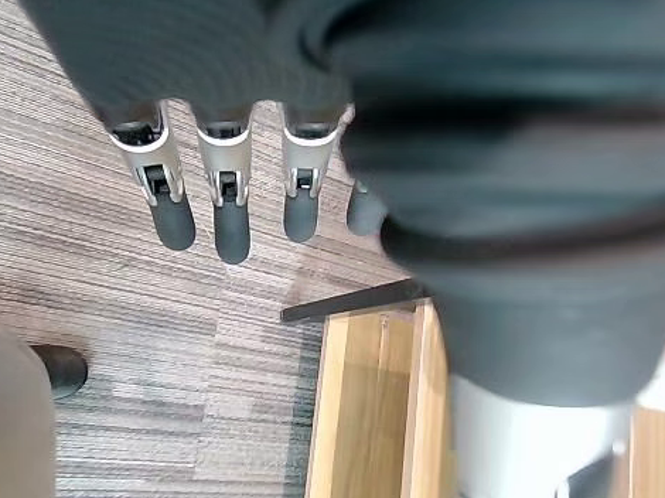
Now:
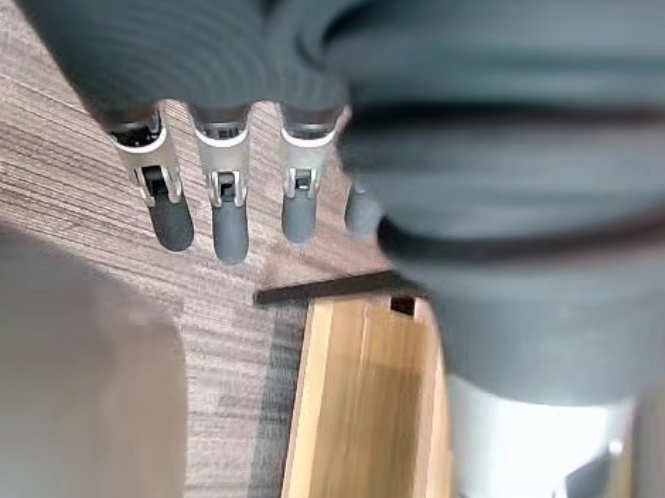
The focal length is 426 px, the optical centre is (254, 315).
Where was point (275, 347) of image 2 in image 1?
[303, 359]
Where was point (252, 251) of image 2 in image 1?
[279, 273]
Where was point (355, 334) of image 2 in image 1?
[373, 345]
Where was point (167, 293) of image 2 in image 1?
[202, 316]
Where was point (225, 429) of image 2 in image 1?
[259, 433]
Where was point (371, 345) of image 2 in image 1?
[390, 355]
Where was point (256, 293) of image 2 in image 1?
[283, 311]
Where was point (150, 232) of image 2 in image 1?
[186, 266]
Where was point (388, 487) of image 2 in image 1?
hidden
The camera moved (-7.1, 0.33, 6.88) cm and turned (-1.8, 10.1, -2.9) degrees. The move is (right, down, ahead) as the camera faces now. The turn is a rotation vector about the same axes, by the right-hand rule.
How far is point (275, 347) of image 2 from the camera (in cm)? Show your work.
In image 1: (303, 359)
Lens distortion: small
With the camera's turn undone = (303, 359) rotated by (1.8, -10.1, 2.9) degrees = (226, 346)
Parallax in x = 226 - 275 = -49 px
Pixels from centre = 226 - 254 = -28 px
Depth = (focal length × move right - pixels from centre × move ahead) / parallax = (426 × (-7.1) - (-28) × 6.88) / (-49) = (-3024.6 - (-192.64)) / (-49) = -2831.96 / (-49) = 57.8 cm
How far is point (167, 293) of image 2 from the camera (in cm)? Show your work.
In image 1: (202, 316)
Lens distortion: small
With the camera's turn undone = (202, 316) rotated by (1.8, -10.1, 2.9) degrees = (124, 298)
Parallax in x = 124 - 167 = -43 px
Pixels from centre = 124 - 254 = -130 px
Depth = (focal length × move right - pixels from centre × move ahead) / parallax = (426 × (-7.1) - (-130) × 6.88) / (-43) = (-3024.6 - (-894.4)) / (-43) = -2130.2 / (-43) = 49.5 cm
